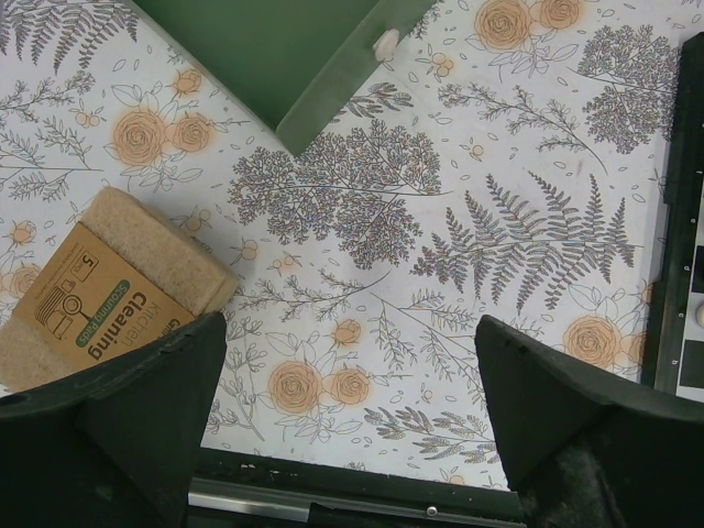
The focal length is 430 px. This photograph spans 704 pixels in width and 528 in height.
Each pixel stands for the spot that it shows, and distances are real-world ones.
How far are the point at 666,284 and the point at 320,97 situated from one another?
0.856ft

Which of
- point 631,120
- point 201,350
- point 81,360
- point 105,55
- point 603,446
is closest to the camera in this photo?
point 603,446

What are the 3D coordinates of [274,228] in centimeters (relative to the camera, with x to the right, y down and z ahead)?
(-5.8, -2.9, 31.5)

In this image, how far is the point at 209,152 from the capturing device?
12.49 inches

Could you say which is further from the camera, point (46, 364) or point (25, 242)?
point (25, 242)

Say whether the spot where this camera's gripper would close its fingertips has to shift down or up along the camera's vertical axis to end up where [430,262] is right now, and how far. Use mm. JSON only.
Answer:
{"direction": "up", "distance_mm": 23}

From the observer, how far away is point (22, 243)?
1.069 ft

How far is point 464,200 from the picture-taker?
0.307 meters

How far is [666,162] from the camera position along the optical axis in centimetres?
29.9

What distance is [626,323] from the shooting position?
0.301 m

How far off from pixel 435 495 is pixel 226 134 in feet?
1.002

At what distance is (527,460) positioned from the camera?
0.104 meters

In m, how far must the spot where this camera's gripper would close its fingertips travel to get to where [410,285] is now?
0.166

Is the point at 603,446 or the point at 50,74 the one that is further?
the point at 50,74

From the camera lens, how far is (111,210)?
271 mm

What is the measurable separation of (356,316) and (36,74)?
30.7cm

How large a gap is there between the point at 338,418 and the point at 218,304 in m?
0.120

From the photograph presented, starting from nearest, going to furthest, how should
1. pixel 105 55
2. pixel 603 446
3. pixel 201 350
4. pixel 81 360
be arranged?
pixel 603 446, pixel 201 350, pixel 81 360, pixel 105 55

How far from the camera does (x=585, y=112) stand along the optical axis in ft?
0.990

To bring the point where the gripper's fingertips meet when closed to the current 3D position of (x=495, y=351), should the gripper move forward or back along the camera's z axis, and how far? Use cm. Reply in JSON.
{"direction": "back", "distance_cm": 2.2}

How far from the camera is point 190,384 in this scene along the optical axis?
117 mm

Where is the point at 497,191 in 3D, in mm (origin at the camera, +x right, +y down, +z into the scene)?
(103, -54, 306)

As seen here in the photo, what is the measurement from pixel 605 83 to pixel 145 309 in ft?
1.140

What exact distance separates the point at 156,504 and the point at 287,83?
0.942 ft

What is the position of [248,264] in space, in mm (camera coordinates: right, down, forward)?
(-78, -3, 316)

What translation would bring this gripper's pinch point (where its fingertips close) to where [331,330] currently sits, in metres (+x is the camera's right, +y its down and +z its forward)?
(-0.014, 0.026, 0.164)

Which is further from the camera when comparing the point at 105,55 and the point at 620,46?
the point at 105,55
